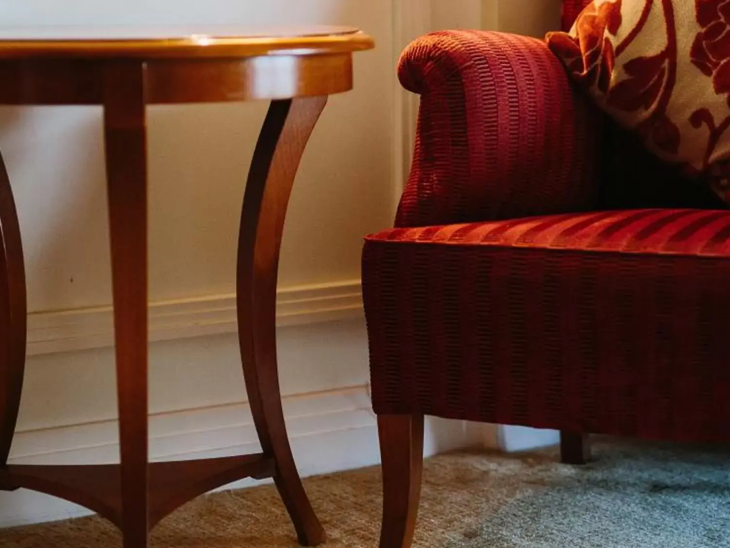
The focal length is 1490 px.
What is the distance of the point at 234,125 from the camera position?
207 cm

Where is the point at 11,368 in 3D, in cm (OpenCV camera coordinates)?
(-41, 11, 179)

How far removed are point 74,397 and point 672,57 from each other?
0.90m

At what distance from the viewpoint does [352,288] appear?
217 cm

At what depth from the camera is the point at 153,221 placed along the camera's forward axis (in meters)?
2.04

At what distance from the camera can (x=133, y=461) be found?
5.20 ft

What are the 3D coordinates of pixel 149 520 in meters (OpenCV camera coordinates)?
(-0.23, 0.26, 1.63)

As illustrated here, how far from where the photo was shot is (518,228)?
1.67m

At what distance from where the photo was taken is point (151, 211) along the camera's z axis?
6.66ft

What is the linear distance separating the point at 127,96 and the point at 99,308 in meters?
0.59

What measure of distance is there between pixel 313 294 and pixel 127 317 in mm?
606

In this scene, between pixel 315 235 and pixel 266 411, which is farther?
pixel 315 235

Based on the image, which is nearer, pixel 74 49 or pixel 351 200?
pixel 74 49

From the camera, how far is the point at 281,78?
155cm

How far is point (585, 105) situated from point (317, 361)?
0.55m

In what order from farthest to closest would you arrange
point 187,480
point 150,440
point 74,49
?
point 150,440, point 187,480, point 74,49

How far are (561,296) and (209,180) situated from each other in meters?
0.65

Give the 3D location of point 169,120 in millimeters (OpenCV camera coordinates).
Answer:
(-264, -207, 2033)

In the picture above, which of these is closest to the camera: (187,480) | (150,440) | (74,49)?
(74,49)

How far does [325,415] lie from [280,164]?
21.3 inches

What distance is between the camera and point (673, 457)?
2.14 meters

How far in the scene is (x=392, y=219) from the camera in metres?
2.22

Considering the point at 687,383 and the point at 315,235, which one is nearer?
the point at 687,383
